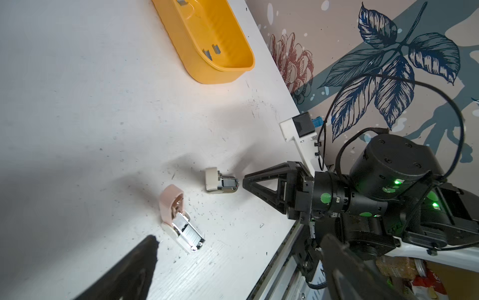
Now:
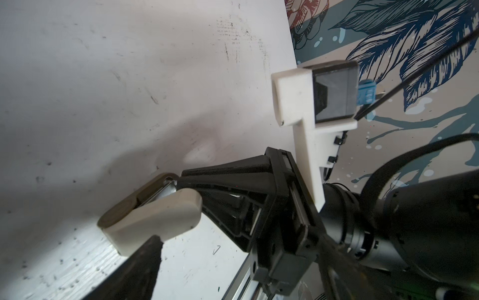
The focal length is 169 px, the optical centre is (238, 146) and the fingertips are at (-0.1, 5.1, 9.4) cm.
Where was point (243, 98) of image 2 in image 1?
[268, 135]
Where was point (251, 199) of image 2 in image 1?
[281, 178]
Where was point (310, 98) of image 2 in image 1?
[294, 128]
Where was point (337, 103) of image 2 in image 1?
[306, 127]
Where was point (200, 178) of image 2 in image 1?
[254, 176]
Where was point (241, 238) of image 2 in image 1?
[280, 204]
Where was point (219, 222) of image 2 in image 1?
[267, 199]
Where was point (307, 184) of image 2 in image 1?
[306, 166]
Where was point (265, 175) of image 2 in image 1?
[285, 167]
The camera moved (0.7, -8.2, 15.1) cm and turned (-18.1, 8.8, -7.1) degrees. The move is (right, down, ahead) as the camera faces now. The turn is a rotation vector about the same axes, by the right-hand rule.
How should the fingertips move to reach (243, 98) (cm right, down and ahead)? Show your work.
Same point in image 1: (268, 135)
Lens distortion: small
Without the rotation = (268, 135) rotated by (18.1, -8.8, 7.1) degrees = (247, 82)
Disparity in y = 82 − 98 = -16 px
Pixels from centre = 82 − 146 = -64 px
Depth = (focal length × move down − pixels from centre × move ahead) / disparity = (169 × (-8.2) − (-64) × 15.1) / (-16) = (-1385.8 − (-966.4)) / (-16) = -419.4 / (-16) = 26.2 cm
Right of the camera ≈ 0.8 cm
Down from the camera ≈ -7.0 cm
Offset = (right, down, depth) − fingertips = (0.8, -7.0, 26.2) − (-0.1, 5.1, 9.4) = (0.9, -12.1, 16.8) cm
Would the fingertips close on that exact spot? no
